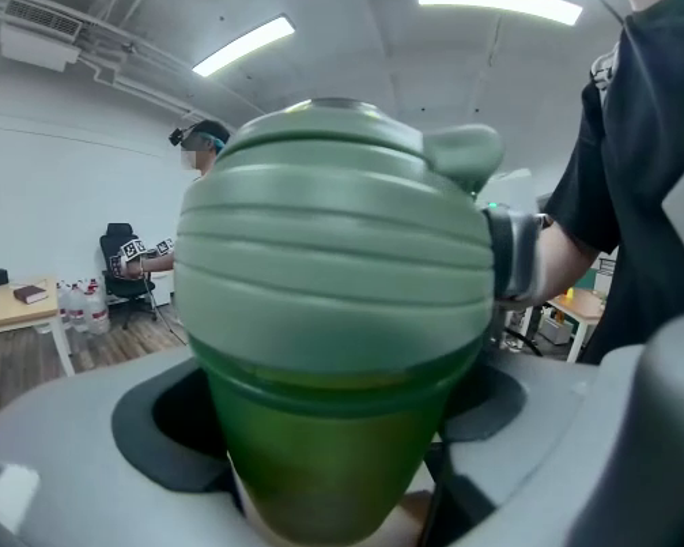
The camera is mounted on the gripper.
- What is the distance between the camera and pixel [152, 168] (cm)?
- About 195.8 cm
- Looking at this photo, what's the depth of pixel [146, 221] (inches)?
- About 82.5 in
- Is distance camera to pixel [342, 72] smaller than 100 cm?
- No
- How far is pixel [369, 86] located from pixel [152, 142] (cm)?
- About 355.6 cm
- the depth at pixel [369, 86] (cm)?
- About 261.8 cm
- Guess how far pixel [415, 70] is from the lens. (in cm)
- About 210.5 cm
